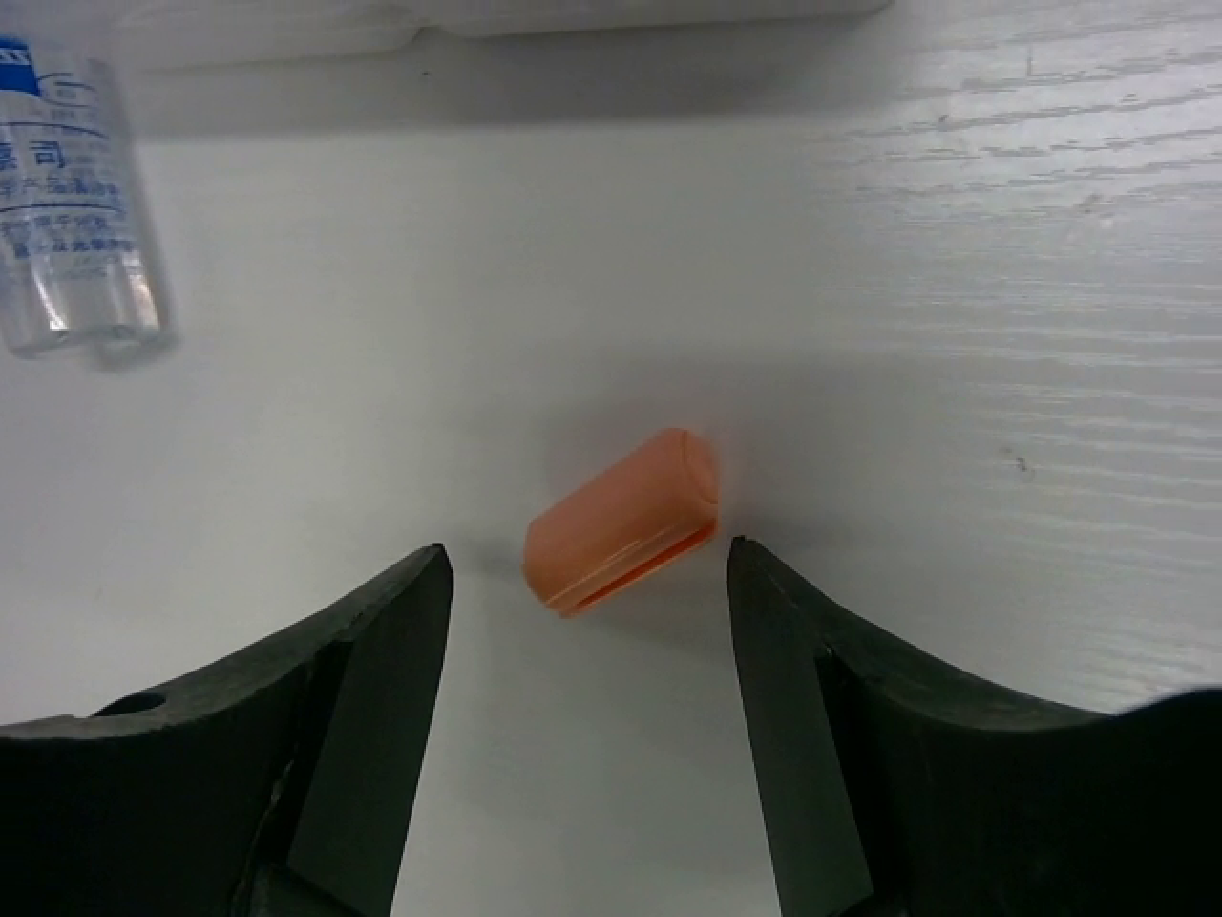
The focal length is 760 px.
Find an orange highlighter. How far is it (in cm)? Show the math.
Pixel: (646, 511)
Opposite edges: (530, 588), (716, 465)
Span in the image = √((716 − 530)² + (588 − 465)²) = 223 px
Physical span ≈ 4.7 cm
Distance from the camera = focal length × physical span ÷ span in the image = 760 × 4.7 ÷ 223 = 16.0 cm
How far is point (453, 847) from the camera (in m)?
0.20
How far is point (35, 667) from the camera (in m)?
0.24
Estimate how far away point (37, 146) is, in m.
0.17
